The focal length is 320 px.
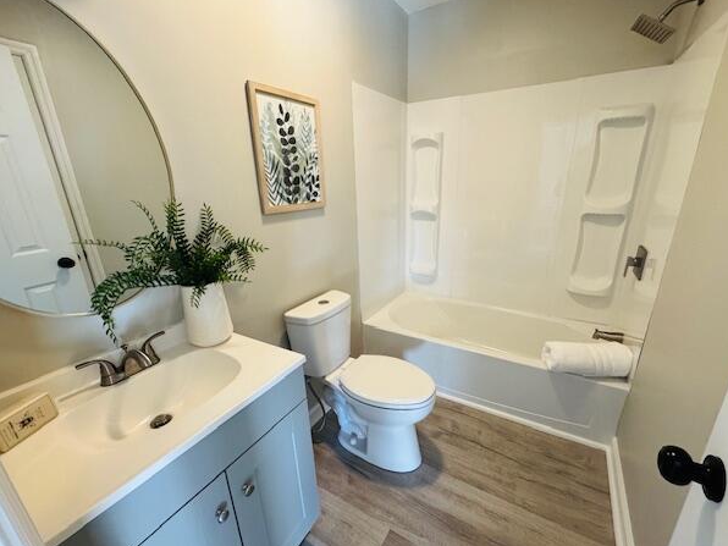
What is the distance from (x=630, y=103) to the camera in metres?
1.69

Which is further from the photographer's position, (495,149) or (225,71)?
(495,149)

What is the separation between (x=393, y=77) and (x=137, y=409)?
2263mm

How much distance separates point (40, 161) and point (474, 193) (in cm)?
217

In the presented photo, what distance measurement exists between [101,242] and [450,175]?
6.71 feet

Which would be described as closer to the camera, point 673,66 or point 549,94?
point 673,66

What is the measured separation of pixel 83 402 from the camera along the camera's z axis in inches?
34.3

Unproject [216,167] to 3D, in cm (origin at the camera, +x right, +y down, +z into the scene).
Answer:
(-55, -39, 119)

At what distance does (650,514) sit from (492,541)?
55 centimetres

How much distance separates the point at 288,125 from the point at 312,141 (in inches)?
5.8

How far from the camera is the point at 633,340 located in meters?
1.61

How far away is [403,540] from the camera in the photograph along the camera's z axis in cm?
123

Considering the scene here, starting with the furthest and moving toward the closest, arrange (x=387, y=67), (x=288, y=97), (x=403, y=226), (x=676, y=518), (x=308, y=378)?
(x=403, y=226), (x=387, y=67), (x=308, y=378), (x=288, y=97), (x=676, y=518)

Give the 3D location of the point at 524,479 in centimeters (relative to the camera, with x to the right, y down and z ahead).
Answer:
(76, 97, 145)

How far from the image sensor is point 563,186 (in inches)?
76.7

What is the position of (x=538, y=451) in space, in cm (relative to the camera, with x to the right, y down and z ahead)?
(90, 93, 160)

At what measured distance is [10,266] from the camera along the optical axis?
79 centimetres

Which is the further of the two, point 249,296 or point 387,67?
point 387,67

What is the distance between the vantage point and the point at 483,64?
201cm

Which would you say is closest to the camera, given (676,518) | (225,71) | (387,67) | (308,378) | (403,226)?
(676,518)

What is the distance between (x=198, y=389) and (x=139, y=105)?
908 mm

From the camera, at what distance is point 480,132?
83.9 inches

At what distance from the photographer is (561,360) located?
1.57 metres
